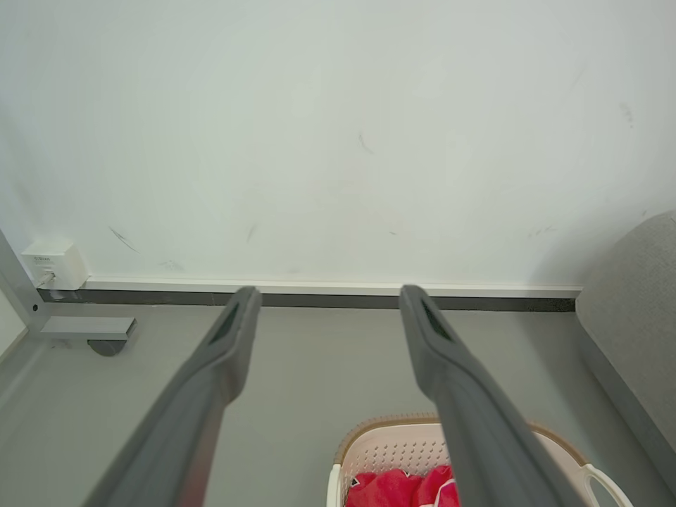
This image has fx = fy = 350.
Camera-to-surface at (106, 196) range? 61.4 centimeters
Could you check which is nearer to the camera, the surface at (283, 391) or the surface at (460, 288)? the surface at (283, 391)
In this picture, how far from the camera is the surface at (386, 260)? 72.1 centimeters
dist the surface at (393, 340) to the surface at (412, 472)? 27.9 centimeters
how far the surface at (283, 391) from the surface at (101, 286) 46.5 centimeters
Please tell me whether the surface at (101, 286) or the surface at (412, 472) is farther from the camera. the surface at (101, 286)
Let me know the depth of the surface at (393, 340). 71.2 centimeters
